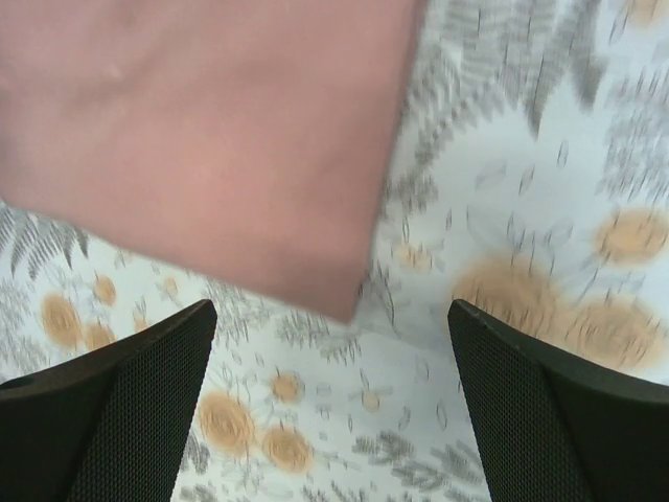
| fingertips → the pink cloth at (214, 135) | 11.9 centimetres |
